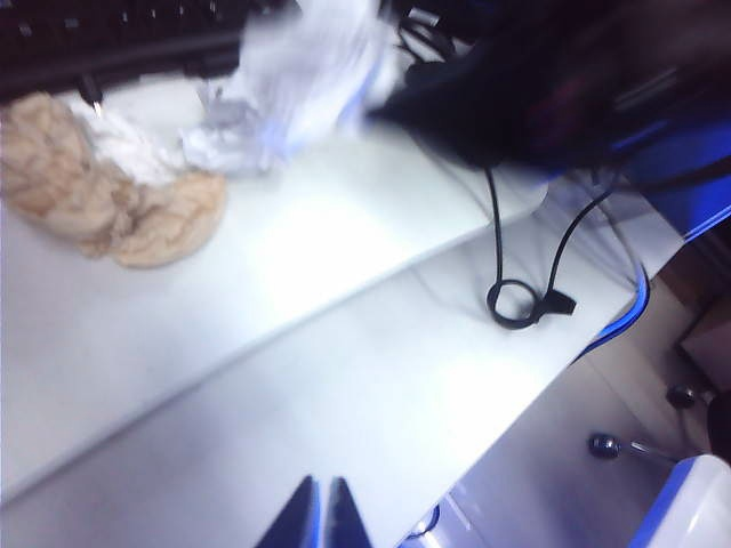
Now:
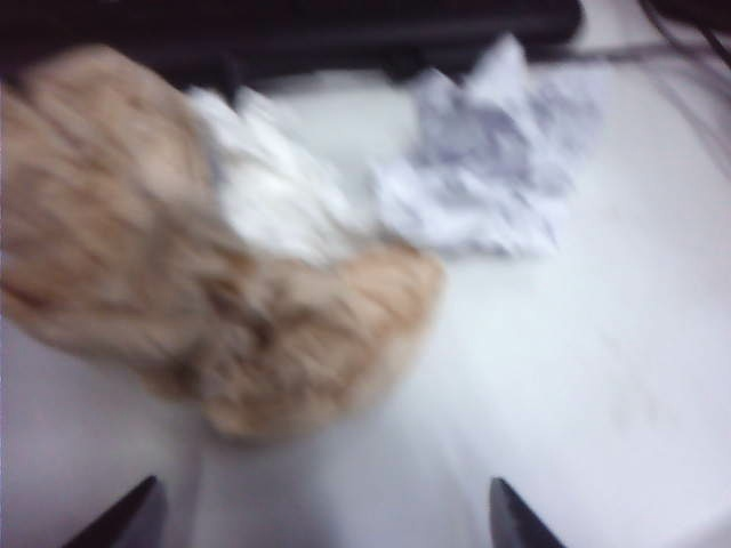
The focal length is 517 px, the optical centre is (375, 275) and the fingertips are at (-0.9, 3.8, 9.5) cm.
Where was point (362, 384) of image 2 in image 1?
[190, 239]
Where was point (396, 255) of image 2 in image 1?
[200, 177]
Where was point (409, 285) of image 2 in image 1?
[208, 191]
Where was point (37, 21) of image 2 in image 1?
out of view
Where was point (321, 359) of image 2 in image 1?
[167, 228]
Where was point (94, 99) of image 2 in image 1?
[38, 120]
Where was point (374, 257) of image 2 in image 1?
[187, 179]
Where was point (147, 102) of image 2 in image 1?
[58, 116]
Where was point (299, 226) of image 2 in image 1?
[143, 167]
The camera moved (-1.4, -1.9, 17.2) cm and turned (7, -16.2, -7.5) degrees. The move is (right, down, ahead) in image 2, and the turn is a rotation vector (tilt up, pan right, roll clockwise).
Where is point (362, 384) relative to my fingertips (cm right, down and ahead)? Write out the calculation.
Same point in image 1: (190, 239)
Lens distortion: small
Corrected for the turn = (190, 239) rotated by (-7, 16.2, 7.5) degrees = (345, 290)
Shift in y = 290 - 384 = -94 px
Pixels from centre = 290 - 275 = 15 px
Depth = (focal length * move down - pixels from centre * move ahead) / shift = (517 * (-1.9) - 15 * 17.2) / (-94) = (-982.3 - 258) / (-94) = -1240.3 / (-94) = 13.2 cm
Right of the camera = (x - centre x) * depth / focal length = (362 - 375) * 13.2 / 517 = -0.3 cm
Down from the camera = (y - centre y) * depth / focal length = (384 - 275) * 13.2 / 517 = 2.8 cm
From the fingertips = (right, down, depth) - fingertips = (-0.3, 2.8, 13.2) - (-0.9, 3.8, 9.5) = (0.6, -1.0, 3.7) cm
Between the fingers? no
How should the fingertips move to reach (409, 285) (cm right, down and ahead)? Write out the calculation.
Same point in image 1: (208, 191)
Lens distortion: small
Corrected for the turn = (208, 191) rotated by (-7, 16.2, 7.5) degrees = (368, 247)
Shift in x = 368 - 409 = -41 px
Pixels from centre = 368 - 375 = -7 px
Depth = (focal length * move right - pixels from centre * move ahead) / shift = (517 * (-1.4) - (-7) * 17.2) / (-41) = (-723.8 - (-120.4)) / (-41) = -603.4 / (-41) = 14.7 cm
Right of the camera = (x - centre x) * depth / focal length = (409 - 375) * 14.7 / 517 = 1.0 cm
Down from the camera = (y - centre y) * depth / focal length = (285 - 275) * 14.7 / 517 = 0.3 cm
From the fingertips = (right, down, depth) - fingertips = (1.0, 0.3, 14.7) - (-0.9, 3.8, 9.5) = (1.9, -3.5, 5.2) cm
Between the fingers? no
